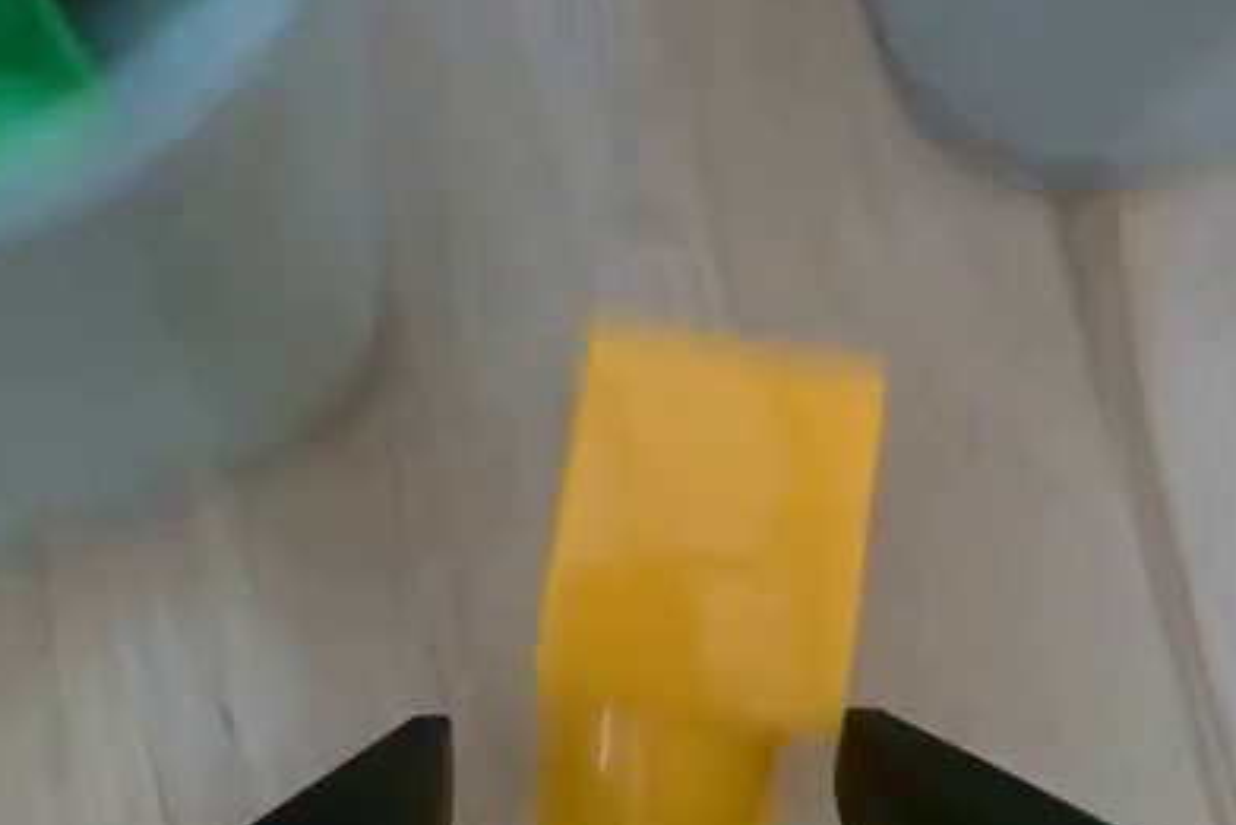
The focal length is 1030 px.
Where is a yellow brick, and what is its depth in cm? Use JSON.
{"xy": [703, 621], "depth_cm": 9.6}
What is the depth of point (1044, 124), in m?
0.127
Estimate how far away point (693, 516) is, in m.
0.097
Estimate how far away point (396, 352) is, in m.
0.133
